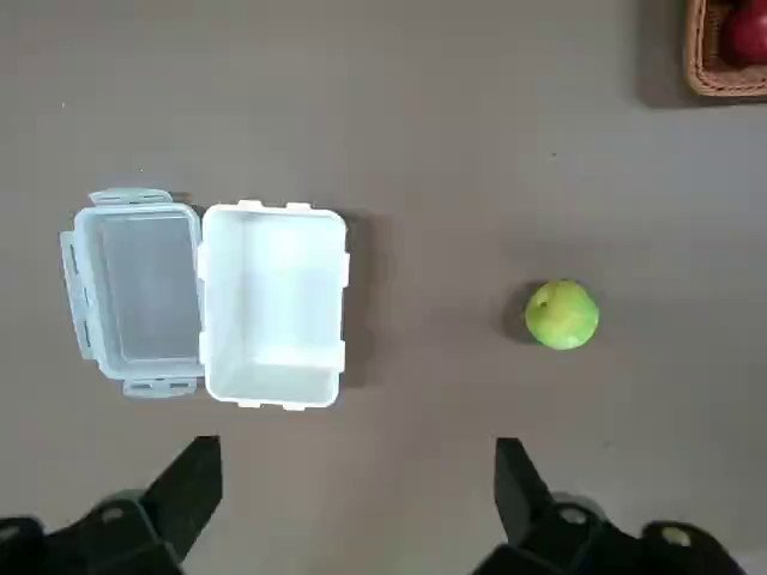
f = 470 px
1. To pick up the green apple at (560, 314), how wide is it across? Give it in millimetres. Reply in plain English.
For the green apple at (560, 314), the width is 83 mm.
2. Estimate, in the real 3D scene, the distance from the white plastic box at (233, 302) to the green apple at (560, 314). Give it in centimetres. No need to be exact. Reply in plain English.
The actual distance between the white plastic box at (233, 302) and the green apple at (560, 314) is close to 39 cm.
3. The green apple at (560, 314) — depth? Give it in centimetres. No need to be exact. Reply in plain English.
The estimated depth of the green apple at (560, 314) from the camera is 55 cm.
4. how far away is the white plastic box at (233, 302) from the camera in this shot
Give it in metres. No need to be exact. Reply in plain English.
Relative to the camera, the white plastic box at (233, 302) sits at a depth of 0.57 m.
